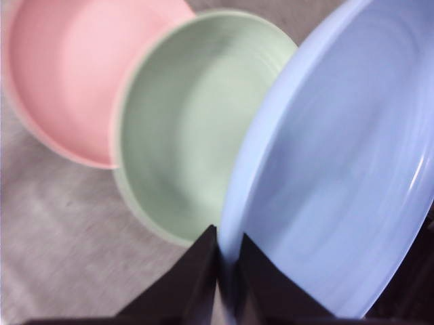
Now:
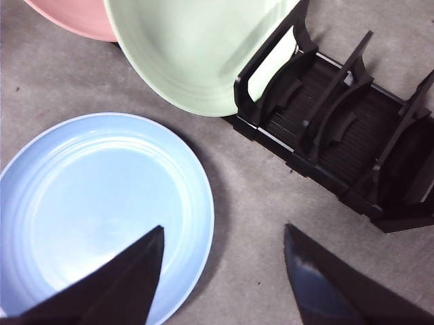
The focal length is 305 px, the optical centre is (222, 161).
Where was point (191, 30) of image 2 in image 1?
[208, 165]
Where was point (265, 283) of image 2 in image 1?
out of view
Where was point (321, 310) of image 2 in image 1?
on the gripper
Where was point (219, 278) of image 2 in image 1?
out of view
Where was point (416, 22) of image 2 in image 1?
out of view
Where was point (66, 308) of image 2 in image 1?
on the gripper
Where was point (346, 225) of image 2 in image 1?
out of view
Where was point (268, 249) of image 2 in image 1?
out of view
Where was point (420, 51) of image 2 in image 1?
out of view
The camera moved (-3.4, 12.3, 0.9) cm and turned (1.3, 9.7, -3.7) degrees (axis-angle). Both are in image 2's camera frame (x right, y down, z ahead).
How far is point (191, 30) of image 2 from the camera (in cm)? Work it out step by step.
Match in image 1: (208, 165)
Lens distortion: small
Corrected for the turn = (208, 165) rotated by (-1.3, -9.7, 3.7) degrees = (155, 169)
Shift in y = 169 - 30 = 139 px
Pixels from centre = 169 - 161 = 8 px
Depth = (focal length * move down - pixels from centre * move ahead) / shift = (305 * 12.3 - 8 * 0.9) / 139 = (3751.5 - 7.2) / 139 = 3744.3 / 139 = 26.9 cm
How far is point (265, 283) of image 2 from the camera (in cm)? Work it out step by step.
Match in image 1: out of view, so can't triangulate
Estimated depth ~ 26.5 cm
